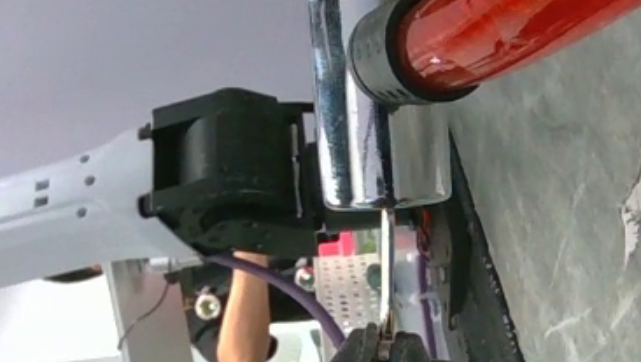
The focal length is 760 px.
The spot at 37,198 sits 0.440 m from the camera.
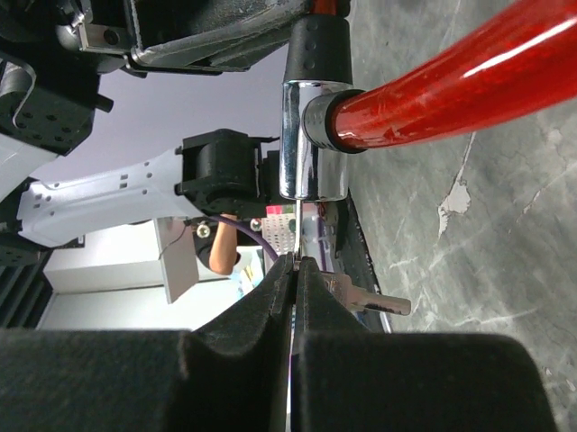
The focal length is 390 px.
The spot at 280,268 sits 0.125 m from the camera.
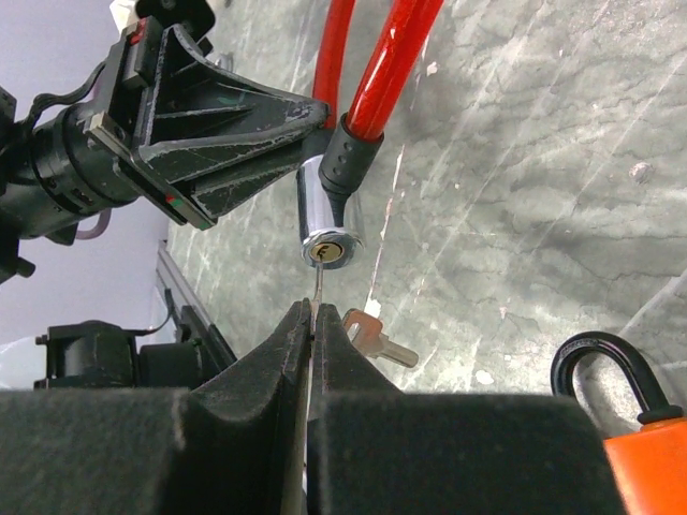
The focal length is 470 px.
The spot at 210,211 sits 0.236 m from the camera.
